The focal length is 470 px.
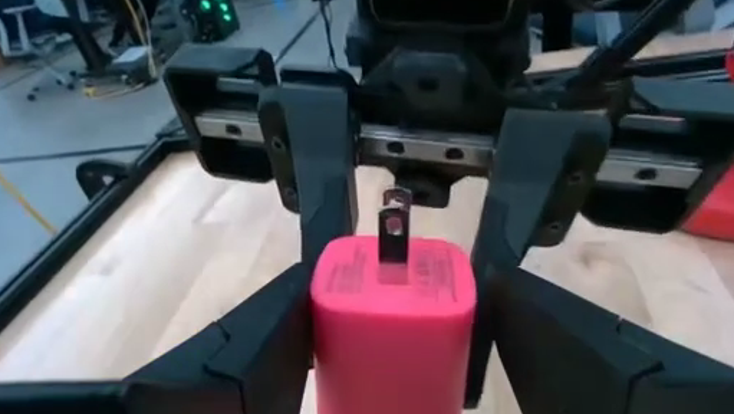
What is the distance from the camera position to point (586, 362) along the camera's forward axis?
0.069 metres

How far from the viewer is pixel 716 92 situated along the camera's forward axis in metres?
0.127

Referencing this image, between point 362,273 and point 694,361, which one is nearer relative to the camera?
point 694,361

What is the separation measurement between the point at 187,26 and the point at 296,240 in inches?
171.37

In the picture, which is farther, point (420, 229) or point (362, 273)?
point (420, 229)

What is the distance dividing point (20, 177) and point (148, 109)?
2.952 feet

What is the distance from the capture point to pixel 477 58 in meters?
0.150

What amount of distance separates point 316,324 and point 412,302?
0.020m

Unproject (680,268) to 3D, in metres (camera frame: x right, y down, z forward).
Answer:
(0.200, 0.039, 0.301)

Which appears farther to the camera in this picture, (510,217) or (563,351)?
(510,217)

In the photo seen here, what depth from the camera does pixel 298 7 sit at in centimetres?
445.7

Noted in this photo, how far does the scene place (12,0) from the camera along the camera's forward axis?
12.165 ft

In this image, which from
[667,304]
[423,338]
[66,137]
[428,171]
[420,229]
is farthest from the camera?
[66,137]

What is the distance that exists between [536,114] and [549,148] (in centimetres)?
1.0

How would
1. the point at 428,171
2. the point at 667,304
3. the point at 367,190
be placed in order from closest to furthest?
the point at 428,171, the point at 667,304, the point at 367,190

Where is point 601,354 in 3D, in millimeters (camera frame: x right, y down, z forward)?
(32, 20, 65)

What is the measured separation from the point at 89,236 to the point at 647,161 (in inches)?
19.38

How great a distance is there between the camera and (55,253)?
1.429 feet

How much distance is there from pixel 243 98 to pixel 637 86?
125mm

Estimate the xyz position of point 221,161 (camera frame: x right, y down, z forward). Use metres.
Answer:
(-0.060, -0.019, 0.190)

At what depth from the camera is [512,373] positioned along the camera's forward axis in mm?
94

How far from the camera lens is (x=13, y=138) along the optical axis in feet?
10.880

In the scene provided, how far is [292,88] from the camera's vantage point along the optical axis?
13.9cm
